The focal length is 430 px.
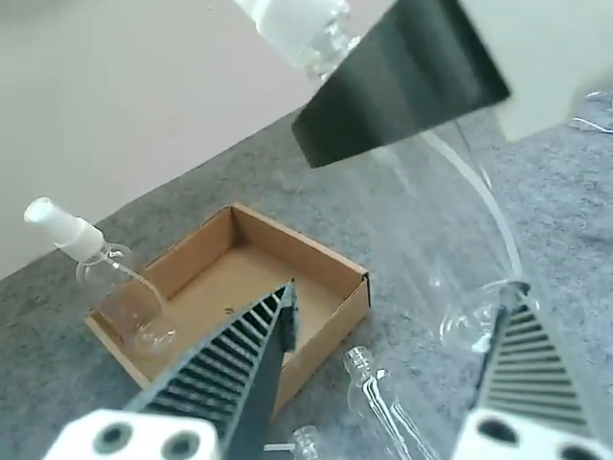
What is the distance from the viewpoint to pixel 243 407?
0.287 ft

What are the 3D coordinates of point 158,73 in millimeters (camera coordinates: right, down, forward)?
(-154, -163, 454)

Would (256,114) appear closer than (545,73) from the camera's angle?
No

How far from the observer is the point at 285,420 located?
0.28m

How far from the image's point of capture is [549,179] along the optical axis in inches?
15.59

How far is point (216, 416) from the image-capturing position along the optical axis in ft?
0.28

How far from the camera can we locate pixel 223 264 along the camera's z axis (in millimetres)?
394

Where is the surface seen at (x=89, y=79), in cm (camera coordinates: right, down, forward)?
(-20.8, -14.4, 41.6)

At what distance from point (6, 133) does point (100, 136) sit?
0.08 metres

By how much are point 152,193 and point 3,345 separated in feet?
0.69

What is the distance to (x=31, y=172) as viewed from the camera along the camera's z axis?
41.9 cm

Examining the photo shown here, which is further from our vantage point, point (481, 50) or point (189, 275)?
point (189, 275)

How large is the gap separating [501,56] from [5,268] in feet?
1.65

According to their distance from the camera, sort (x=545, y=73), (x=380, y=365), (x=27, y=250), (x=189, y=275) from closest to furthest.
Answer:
(x=545, y=73)
(x=380, y=365)
(x=189, y=275)
(x=27, y=250)

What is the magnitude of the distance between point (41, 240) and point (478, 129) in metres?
0.48

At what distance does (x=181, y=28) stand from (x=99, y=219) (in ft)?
0.73

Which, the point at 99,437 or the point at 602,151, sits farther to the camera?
the point at 602,151

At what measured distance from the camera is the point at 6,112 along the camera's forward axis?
1.264 ft

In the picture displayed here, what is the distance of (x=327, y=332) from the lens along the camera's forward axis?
28.8 cm

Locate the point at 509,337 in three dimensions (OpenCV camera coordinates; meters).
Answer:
(0.044, 0.024, 0.095)

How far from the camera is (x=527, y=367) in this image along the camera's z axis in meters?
0.09

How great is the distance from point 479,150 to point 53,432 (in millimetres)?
445

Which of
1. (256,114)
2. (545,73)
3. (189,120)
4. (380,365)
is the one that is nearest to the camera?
(545,73)
